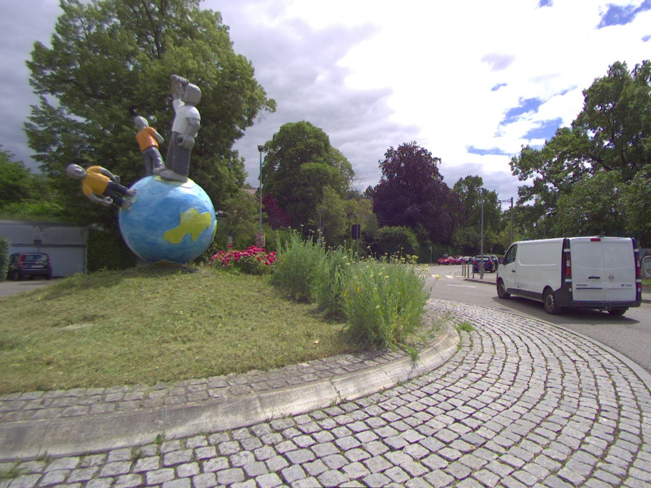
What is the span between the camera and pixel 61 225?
2814 cm

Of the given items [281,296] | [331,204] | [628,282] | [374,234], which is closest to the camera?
[281,296]

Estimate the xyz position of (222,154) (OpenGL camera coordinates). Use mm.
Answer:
(-8170, 6868, -32851)

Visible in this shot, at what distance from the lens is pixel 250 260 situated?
9531 millimetres

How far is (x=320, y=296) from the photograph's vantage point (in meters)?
7.14

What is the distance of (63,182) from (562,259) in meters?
27.1

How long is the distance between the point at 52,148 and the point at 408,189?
2172 inches

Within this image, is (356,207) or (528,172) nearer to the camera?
(528,172)

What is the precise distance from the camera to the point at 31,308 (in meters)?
5.90

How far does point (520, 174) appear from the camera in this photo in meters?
37.2

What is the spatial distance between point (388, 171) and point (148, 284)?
6906 cm

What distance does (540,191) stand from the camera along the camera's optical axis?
124 ft

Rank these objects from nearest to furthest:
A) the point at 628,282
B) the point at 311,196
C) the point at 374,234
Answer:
the point at 628,282 < the point at 311,196 < the point at 374,234

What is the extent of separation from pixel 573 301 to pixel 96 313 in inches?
370

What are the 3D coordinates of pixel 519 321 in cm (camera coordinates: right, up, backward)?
(423, -161, -844)

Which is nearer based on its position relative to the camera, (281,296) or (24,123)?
(281,296)

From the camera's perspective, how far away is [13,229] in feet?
85.5

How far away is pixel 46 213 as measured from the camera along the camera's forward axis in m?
29.1

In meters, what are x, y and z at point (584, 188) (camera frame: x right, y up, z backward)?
(16.18, 3.37, -23.92)

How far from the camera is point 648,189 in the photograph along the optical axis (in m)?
15.6

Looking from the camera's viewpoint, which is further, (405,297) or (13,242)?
(13,242)

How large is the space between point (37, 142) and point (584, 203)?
32102 mm

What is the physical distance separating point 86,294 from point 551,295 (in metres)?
9.90
